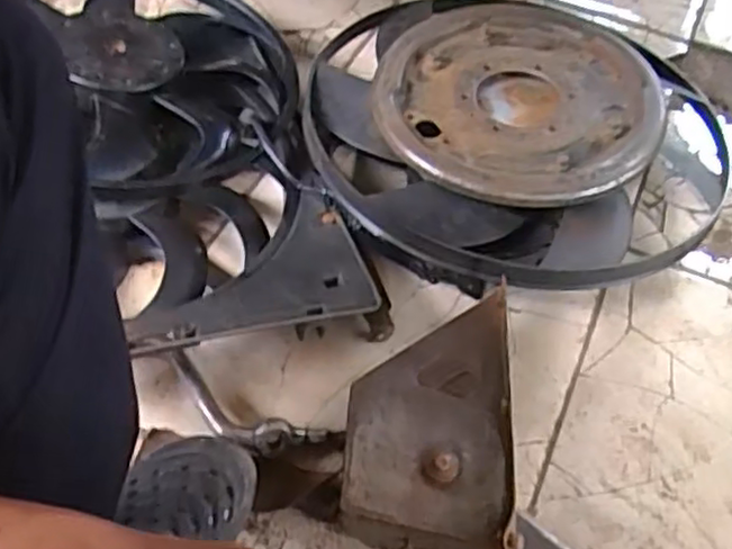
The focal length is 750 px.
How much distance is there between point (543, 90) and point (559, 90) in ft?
0.052

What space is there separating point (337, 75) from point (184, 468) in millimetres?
427

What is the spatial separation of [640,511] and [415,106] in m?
0.430

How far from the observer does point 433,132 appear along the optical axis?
0.736m

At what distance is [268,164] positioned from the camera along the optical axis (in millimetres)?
801

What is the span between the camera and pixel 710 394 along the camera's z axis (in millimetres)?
690

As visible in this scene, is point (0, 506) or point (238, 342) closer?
point (0, 506)

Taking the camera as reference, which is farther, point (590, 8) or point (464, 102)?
point (590, 8)

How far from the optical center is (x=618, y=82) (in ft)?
2.430

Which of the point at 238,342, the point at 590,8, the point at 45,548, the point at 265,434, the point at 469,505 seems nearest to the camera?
the point at 45,548

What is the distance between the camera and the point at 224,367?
0.712m

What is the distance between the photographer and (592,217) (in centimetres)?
70.0

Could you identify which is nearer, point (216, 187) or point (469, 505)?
point (469, 505)

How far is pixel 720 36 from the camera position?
1.010 m

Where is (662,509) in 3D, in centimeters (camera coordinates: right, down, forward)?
(25.6, 20.2, 63.2)

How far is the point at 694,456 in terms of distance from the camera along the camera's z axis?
2.154ft

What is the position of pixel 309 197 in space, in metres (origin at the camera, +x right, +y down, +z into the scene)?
(-0.056, -0.077, 0.758)

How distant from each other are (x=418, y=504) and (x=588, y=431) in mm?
191

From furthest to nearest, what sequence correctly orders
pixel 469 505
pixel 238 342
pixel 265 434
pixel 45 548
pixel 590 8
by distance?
1. pixel 590 8
2. pixel 238 342
3. pixel 265 434
4. pixel 469 505
5. pixel 45 548

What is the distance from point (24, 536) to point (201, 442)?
30.8 cm

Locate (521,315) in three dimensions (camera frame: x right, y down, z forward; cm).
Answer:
(15.5, 4.1, 73.9)

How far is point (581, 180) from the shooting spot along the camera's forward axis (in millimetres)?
666

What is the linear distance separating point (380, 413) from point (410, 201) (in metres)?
0.201
